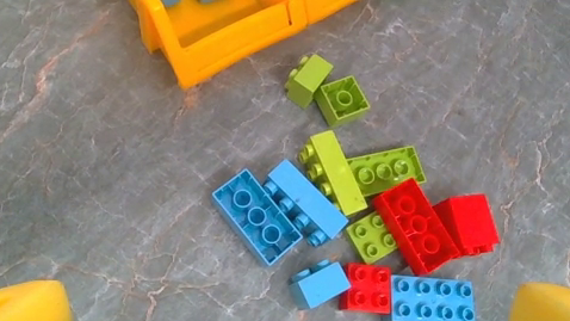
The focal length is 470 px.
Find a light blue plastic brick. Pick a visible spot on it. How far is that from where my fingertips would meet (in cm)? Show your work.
Where the fingertips would meet: at (288, 303), depth ≈ 9.4 cm
Light blue plastic brick: at (249, 211), depth ≈ 33.0 cm
Forward = object depth - fingertip depth = 33.0 - 9.4 = 23.6 cm
Right of the fingertips ≈ -2.4 cm
Down from the fingertips ≈ 2.3 cm
Total distance = √(forward² + right² + down²) = √(23.6² + (-2.4)² + 2.3²) = 23.8 cm
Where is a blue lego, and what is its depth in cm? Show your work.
Pixel: (321, 283)
Opposite edges: (292, 297), (344, 271)
Size in the image = √((344 - 292)² + (297 - 271)²) = 58 px
True size ≈ 4.0 cm
Depth = focal length × true size / size in the image = 470 × 4.0 / 58 = 32.4 cm
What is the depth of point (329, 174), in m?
0.342
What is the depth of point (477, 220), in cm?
35.1
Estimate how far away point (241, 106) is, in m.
0.384
